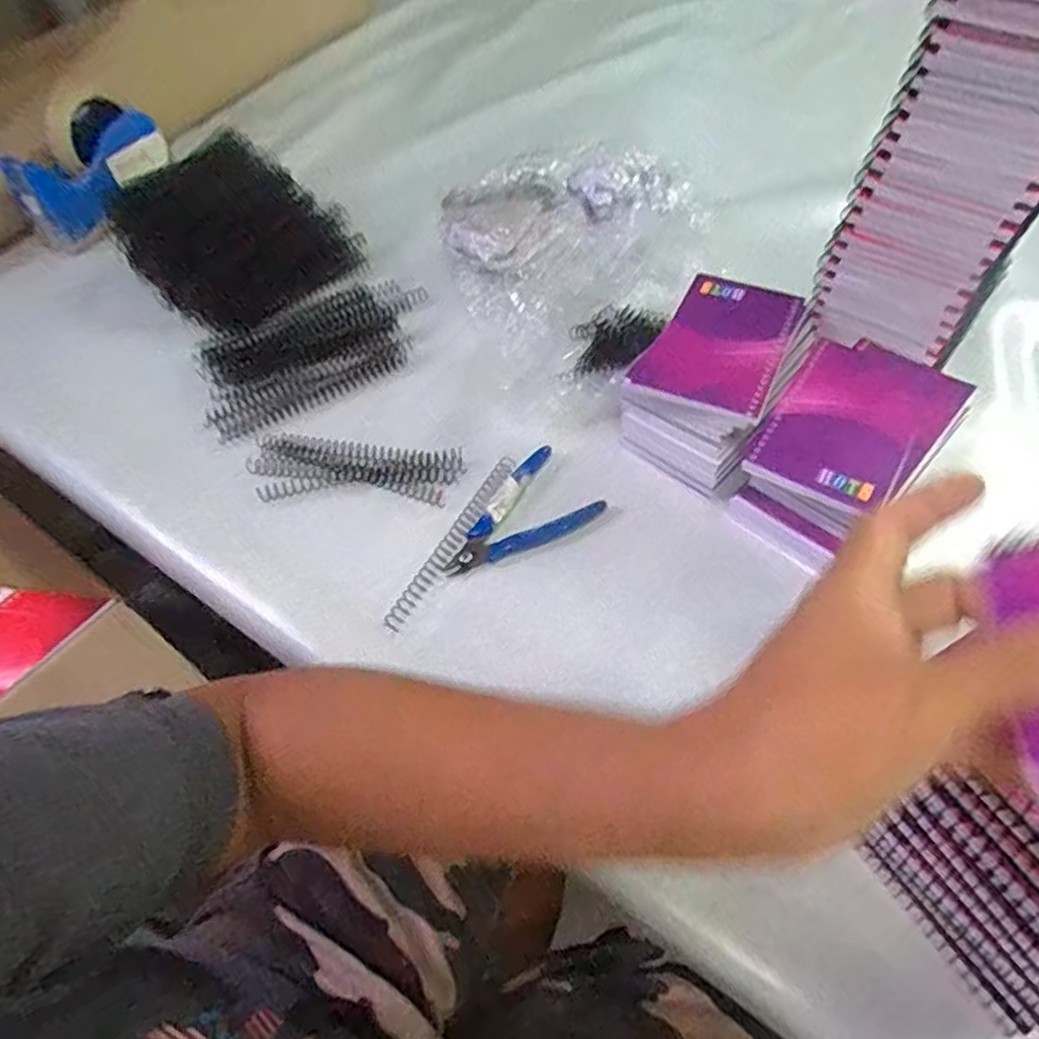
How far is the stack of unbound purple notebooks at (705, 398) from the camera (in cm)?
48.9
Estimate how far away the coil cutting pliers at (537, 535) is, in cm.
47.0
